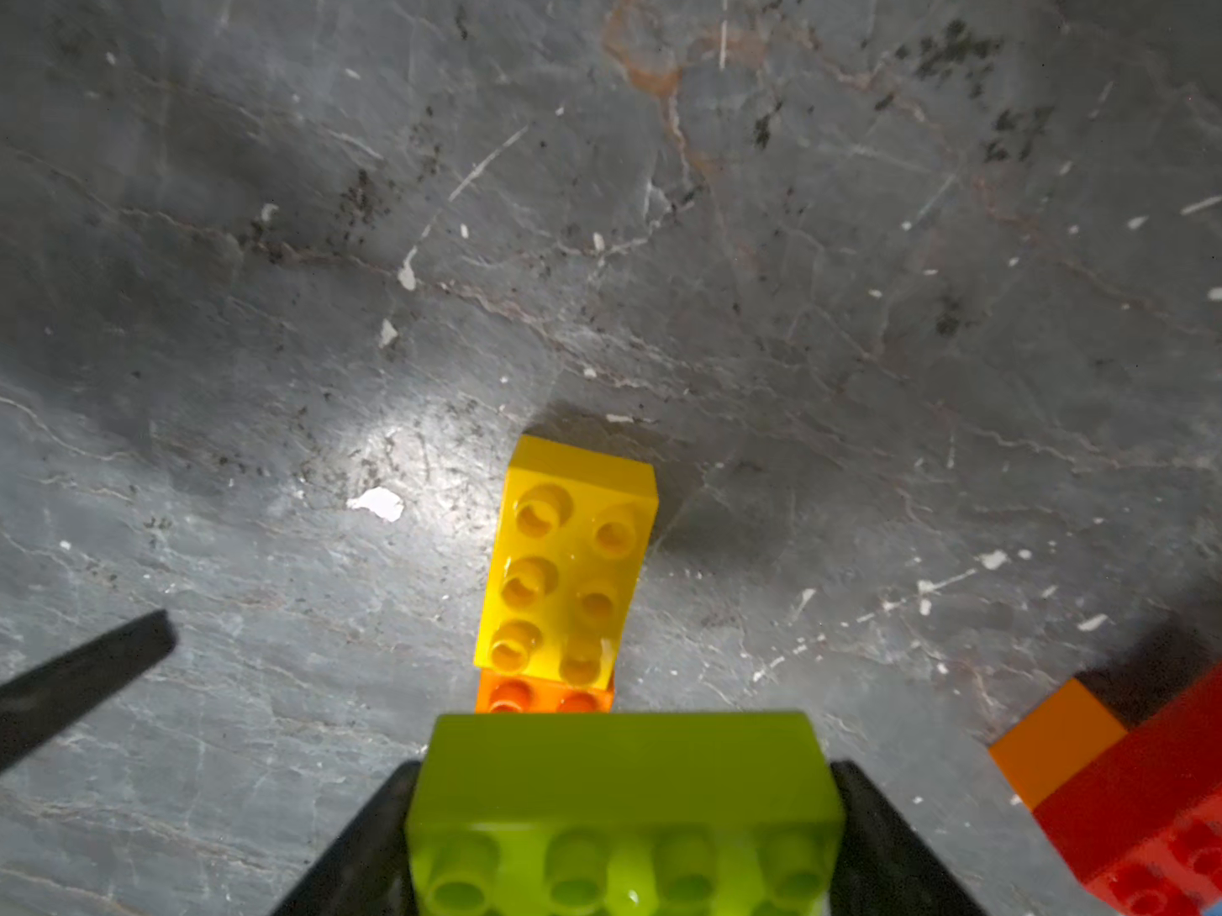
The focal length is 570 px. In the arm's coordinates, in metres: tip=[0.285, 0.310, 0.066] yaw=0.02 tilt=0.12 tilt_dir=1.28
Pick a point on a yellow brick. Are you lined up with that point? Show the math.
Yellow brick: at (567, 563)
Where the gripper would land: (638, 788)
Error right in the picture ≈ -0.014 m
Error up in the picture ≈ 0.020 m
Picture right, in the arm's axes = (cos(yaw), sin(yaw)) = (cos(0.02), sin(0.02)) = (1.000, 0.020)
Picture up, in the arm's axes = (-sin(yaw), cos(yaw)) = (-0.020, 1.000)
Move = error right × picture right + error up × picture up = -0.014 × (1.000, 0.020) + 0.020 × (-0.020, 1.000) = (-0.014, 0.020) m
Goal = tip + move = (0.285, 0.310) + (-0.014, 0.020) = (0.271, 0.330) m
Distance to move = √((-0.014)² + 0.020²) = 0.024 m
Lined up (within 0.02 m)? 0.024 ≥ 0.02, so no
